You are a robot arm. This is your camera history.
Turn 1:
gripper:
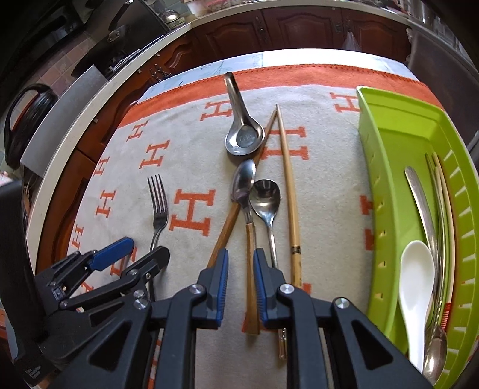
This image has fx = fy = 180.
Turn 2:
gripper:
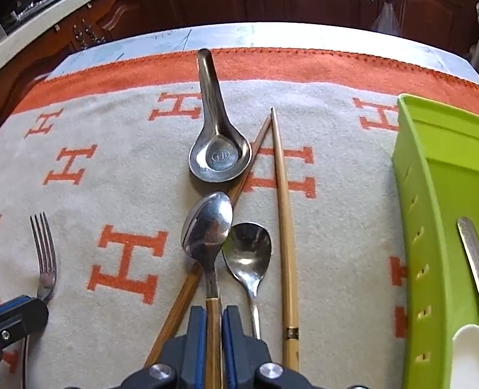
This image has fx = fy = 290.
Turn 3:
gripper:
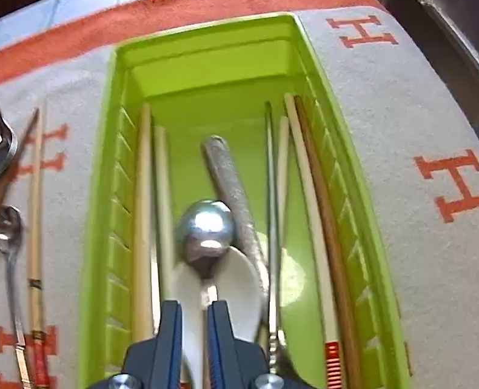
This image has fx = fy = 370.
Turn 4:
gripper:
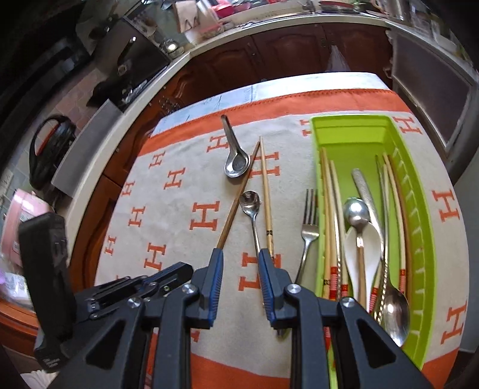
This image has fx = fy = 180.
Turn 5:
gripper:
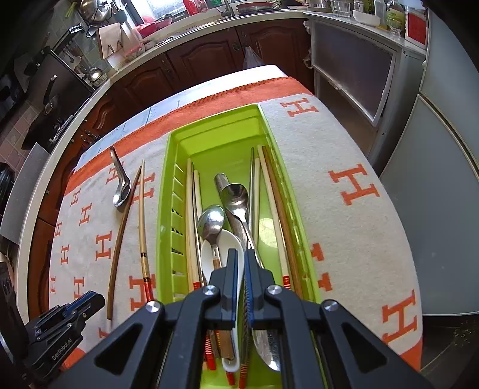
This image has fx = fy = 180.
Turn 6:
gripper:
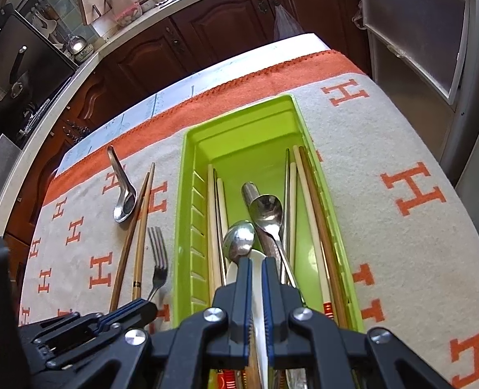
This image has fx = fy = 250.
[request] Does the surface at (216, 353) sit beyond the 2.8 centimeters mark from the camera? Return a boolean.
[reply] True
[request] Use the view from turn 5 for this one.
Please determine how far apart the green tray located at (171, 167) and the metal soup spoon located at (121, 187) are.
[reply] 13.6 centimeters.
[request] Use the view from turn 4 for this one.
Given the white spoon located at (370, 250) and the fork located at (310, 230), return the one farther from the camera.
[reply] The fork.
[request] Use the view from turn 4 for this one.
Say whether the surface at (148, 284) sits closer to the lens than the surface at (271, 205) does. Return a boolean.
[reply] True
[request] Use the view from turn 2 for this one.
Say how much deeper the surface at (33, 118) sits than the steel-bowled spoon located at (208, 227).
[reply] 14.8 centimeters.
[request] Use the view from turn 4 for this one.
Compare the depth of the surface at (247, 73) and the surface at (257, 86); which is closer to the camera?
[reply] The surface at (257, 86).
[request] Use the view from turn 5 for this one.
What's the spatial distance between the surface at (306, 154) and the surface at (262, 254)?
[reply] 12.5 centimeters.
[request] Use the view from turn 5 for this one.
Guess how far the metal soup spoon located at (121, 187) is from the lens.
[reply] 25.6 centimeters.
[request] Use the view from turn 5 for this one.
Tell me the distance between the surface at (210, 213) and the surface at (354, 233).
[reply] 13.8 centimeters.
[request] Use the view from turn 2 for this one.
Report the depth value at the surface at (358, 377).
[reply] 10.9 centimeters.
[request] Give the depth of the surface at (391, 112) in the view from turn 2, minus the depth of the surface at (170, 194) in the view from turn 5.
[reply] 4.1 centimeters.
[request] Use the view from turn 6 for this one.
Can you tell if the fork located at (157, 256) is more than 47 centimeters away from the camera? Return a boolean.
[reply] False
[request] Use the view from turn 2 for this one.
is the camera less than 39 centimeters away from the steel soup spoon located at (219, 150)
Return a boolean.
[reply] True
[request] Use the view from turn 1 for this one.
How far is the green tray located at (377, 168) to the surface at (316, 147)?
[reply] 6.7 centimeters.
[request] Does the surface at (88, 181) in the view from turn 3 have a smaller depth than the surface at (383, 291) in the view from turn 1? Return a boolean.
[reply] False
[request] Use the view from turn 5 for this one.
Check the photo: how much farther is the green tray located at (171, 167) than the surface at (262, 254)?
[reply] 3.0 centimeters.
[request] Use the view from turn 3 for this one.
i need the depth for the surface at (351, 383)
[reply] 14.0 centimeters.
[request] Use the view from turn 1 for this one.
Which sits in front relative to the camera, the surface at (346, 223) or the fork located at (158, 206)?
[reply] The surface at (346, 223).
